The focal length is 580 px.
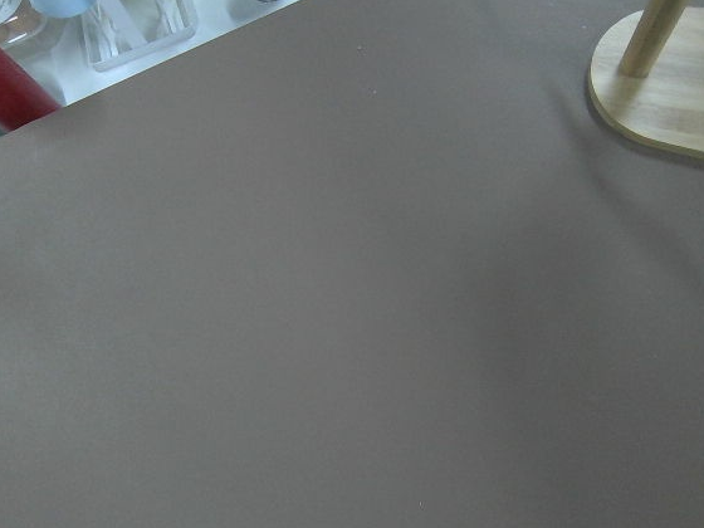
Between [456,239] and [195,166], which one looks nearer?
[456,239]

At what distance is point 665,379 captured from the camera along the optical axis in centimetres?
41.7

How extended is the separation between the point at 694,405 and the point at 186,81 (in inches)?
19.71

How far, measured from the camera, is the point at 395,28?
54.0cm

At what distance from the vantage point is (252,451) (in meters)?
0.44

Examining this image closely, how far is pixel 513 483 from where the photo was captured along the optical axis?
16.12 inches

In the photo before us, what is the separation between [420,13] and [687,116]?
24.2 centimetres

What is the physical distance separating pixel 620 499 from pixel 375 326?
0.678 feet

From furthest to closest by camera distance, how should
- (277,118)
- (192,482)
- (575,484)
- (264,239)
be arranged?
1. (277,118)
2. (264,239)
3. (192,482)
4. (575,484)

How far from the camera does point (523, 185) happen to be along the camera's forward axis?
476 mm

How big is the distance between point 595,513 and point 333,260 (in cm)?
26.2

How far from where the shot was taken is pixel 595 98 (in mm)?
485

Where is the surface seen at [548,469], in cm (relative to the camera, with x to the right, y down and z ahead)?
(13.7, 14.4, 40.9)

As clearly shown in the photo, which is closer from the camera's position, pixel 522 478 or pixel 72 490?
pixel 522 478

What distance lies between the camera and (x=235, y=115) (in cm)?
53.5

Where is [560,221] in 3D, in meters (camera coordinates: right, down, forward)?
(0.163, -0.033, 0.463)

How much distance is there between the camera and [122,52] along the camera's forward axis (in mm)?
699

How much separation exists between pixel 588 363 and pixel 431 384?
114 millimetres

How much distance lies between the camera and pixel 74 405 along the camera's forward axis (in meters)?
0.47

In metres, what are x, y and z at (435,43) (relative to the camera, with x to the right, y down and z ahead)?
(0.075, -0.198, 0.529)

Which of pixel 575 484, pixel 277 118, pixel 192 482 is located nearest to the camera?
pixel 575 484

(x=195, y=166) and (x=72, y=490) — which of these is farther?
(x=195, y=166)

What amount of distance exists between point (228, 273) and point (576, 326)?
0.28m
